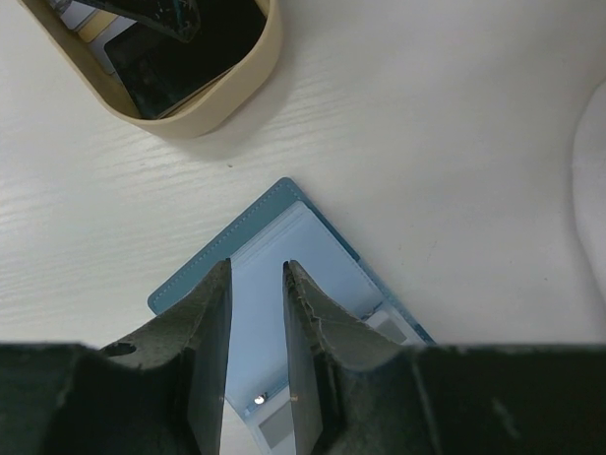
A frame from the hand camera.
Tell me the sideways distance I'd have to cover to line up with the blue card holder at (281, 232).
right by 1.2 cm

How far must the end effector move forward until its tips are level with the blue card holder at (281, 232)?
5.2 cm

